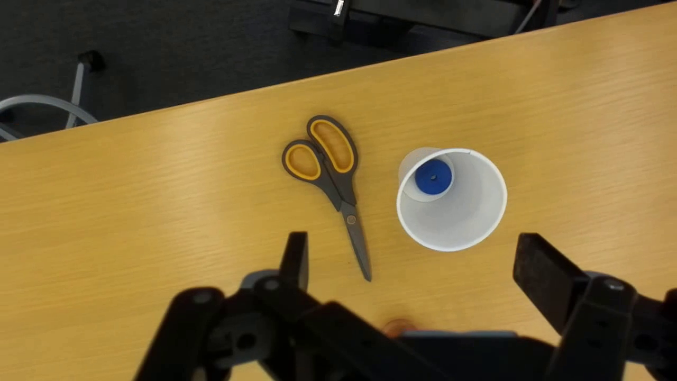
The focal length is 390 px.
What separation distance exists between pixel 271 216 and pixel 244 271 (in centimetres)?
7.8

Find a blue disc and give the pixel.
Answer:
[433, 177]

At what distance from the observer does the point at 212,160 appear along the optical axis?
1.398 feet

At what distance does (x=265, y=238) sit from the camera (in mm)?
446

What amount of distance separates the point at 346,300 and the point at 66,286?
0.337 meters

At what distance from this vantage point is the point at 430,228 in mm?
348

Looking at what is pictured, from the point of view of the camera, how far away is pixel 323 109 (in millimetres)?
411

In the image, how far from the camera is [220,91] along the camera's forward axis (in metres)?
1.267

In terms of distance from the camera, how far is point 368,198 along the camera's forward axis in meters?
0.433

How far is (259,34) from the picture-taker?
4.008 ft

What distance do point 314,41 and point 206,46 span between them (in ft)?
1.145

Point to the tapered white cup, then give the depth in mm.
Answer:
(473,209), 359 mm

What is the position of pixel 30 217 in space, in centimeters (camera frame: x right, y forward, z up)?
(-35.6, 44.8, -2.8)

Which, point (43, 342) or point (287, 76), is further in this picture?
point (287, 76)

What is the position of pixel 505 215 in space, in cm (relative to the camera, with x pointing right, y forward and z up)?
(18.4, 43.3, -2.4)

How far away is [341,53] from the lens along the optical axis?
4.014 ft

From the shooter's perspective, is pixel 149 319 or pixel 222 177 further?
pixel 149 319

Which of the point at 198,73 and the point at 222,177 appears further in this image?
the point at 198,73

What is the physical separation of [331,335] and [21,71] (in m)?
1.637
